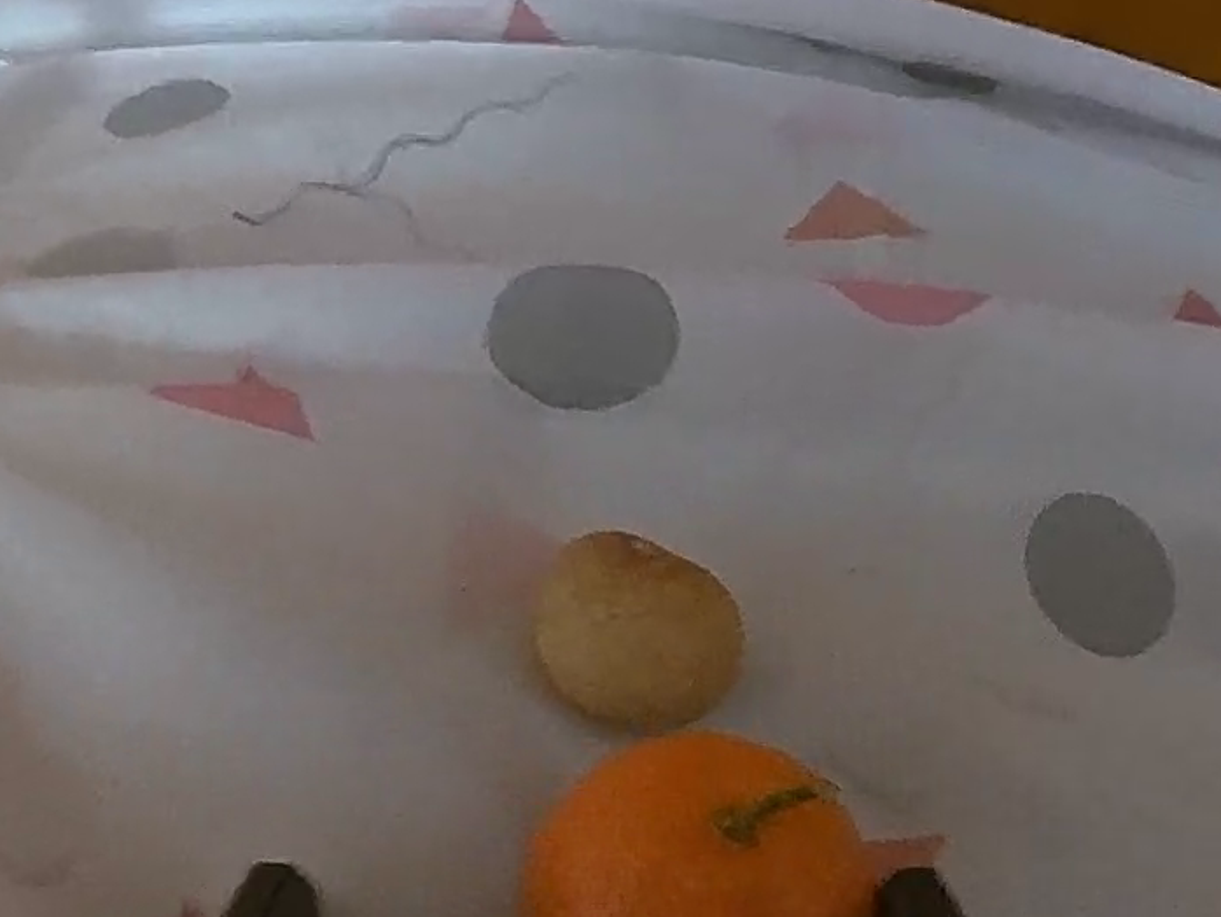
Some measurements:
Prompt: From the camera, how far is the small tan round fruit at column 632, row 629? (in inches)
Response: ~5.4 in.

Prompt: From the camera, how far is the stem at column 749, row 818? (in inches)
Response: ~4.2 in.

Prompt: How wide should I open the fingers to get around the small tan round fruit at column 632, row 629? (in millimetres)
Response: ~28 mm.

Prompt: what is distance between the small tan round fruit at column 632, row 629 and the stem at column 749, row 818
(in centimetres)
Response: ~3.7 cm.

